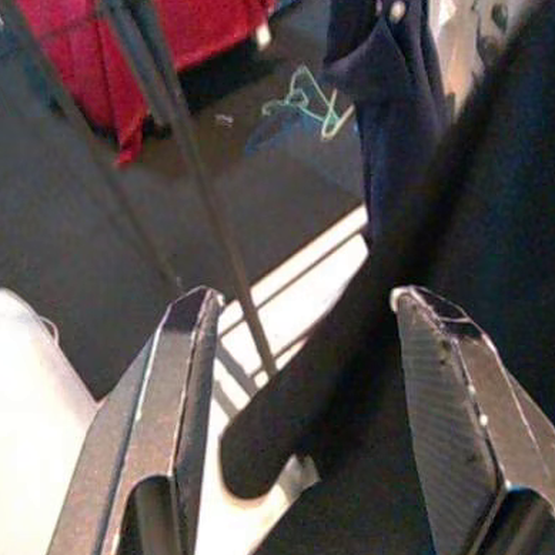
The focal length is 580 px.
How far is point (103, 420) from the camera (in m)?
0.078
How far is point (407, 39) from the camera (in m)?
0.483
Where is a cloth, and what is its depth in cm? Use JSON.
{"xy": [380, 56], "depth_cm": 49.7}
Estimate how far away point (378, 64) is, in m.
0.504
